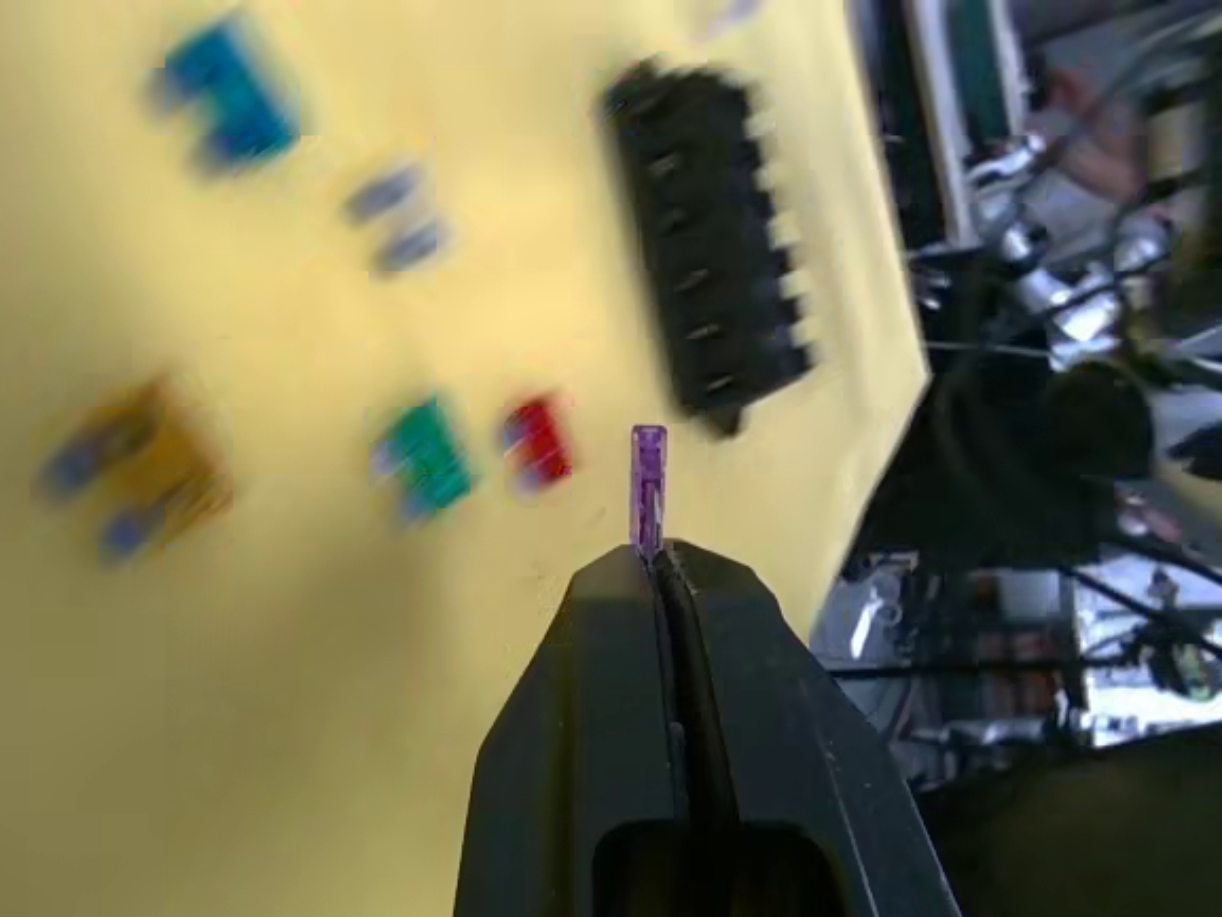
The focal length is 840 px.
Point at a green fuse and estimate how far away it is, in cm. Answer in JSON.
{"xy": [418, 454], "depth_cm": 14.3}
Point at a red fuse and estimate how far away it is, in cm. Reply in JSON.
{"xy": [532, 428], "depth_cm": 17.4}
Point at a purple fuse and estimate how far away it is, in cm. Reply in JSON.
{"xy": [649, 435], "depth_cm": 11.4}
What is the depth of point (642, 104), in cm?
22.2
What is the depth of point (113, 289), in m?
0.105
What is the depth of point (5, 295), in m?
0.094
